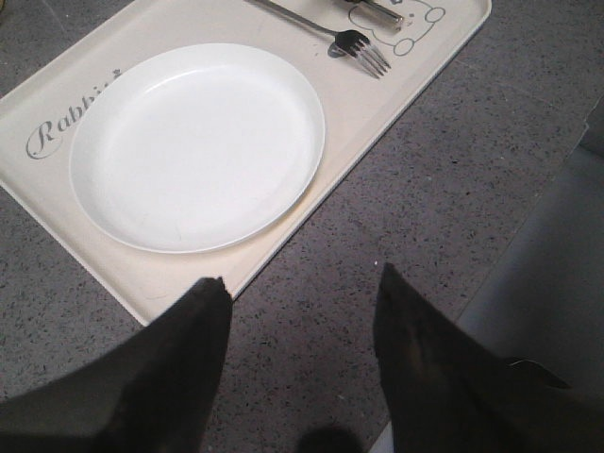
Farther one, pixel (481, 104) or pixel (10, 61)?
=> Pixel (10, 61)
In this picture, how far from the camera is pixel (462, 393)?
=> Approx. 74 millimetres
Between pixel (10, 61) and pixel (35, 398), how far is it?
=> Approx. 451 millimetres
